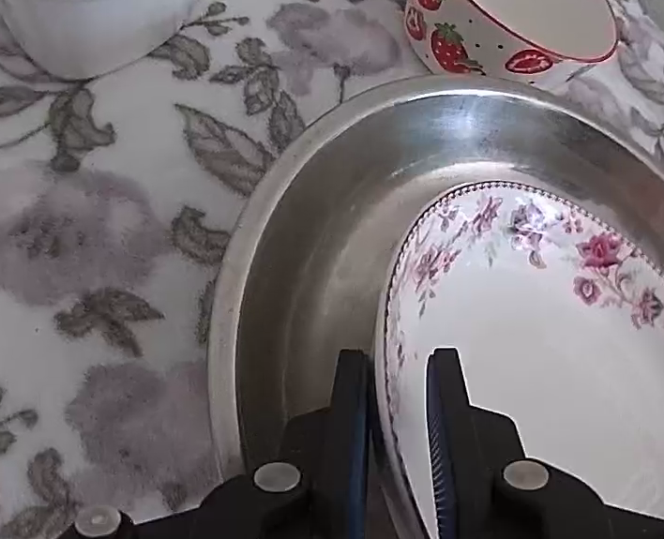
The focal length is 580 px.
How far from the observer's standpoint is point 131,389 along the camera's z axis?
180 millimetres

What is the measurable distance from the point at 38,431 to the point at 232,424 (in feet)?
0.263

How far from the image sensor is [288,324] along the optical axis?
0.149 m

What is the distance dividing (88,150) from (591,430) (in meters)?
0.204

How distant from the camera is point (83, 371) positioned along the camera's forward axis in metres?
0.177

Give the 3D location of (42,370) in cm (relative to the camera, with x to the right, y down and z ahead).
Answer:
(-9.6, 3.5, 17.2)

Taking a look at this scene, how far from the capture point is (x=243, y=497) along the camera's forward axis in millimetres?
75

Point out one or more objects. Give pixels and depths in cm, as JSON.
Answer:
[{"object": "steel basin", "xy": [489, 138], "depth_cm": 18.9}, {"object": "floral plate", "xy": [582, 372], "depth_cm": 16.8}, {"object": "strawberry bowl", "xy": [512, 7], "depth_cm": 30.2}]

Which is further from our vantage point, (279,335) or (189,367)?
(189,367)

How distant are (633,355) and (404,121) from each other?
111mm

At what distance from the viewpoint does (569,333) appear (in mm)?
170

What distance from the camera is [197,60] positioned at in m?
0.237

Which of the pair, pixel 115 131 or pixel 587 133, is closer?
pixel 587 133

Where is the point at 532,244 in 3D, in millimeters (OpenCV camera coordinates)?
(61, -7, 169)

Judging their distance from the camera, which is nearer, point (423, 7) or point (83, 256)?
point (83, 256)

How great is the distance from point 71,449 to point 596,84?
34.4cm

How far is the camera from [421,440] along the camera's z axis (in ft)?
0.451

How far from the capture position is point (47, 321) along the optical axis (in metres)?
0.179
